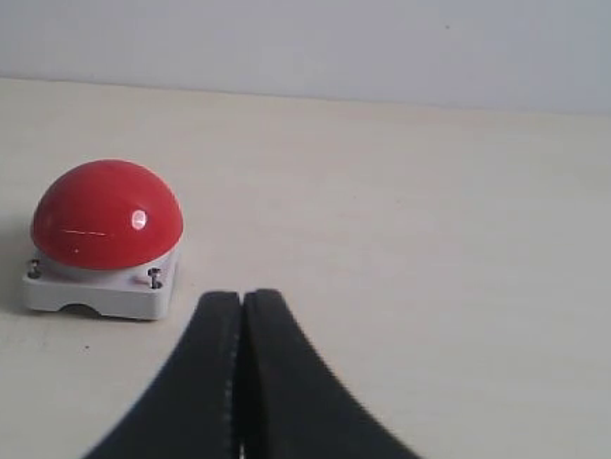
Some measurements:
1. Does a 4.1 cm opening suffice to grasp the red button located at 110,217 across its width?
No.
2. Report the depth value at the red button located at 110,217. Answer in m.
The red button located at 110,217 sits about 0.388 m away.
